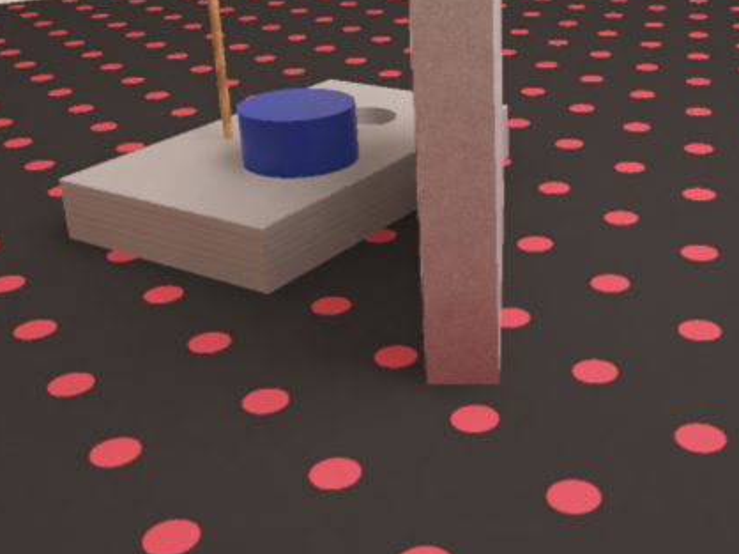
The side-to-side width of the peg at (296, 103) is 48 mm.
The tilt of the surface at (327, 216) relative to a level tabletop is 90°.
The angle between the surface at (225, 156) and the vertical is 90°.
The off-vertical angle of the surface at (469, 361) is 0°.
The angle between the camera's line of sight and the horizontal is 25°.
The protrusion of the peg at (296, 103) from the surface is 23 mm.
